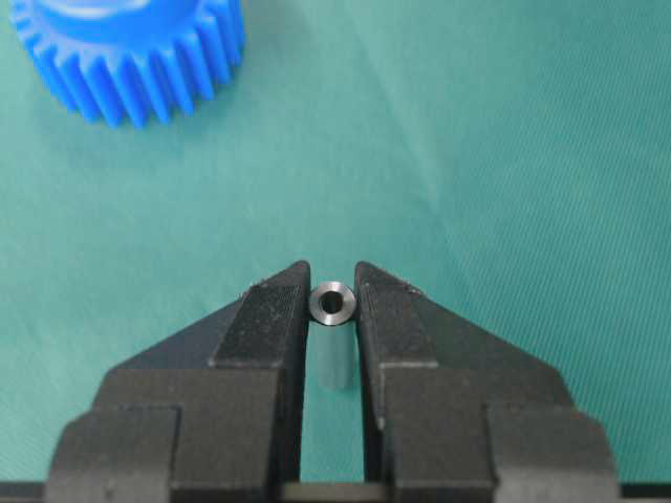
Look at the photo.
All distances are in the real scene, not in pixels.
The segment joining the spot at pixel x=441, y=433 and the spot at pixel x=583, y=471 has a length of 1.6 centimeters.
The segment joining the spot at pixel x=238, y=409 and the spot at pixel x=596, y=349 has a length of 15.3 centimeters.
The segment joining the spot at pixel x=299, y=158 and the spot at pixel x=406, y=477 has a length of 17.4 centimeters.
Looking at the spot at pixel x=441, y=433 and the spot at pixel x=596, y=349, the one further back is the spot at pixel x=596, y=349.
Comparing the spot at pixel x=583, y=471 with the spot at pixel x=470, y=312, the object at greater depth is the spot at pixel x=470, y=312.
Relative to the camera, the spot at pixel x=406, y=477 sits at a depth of 7.8 centimeters.
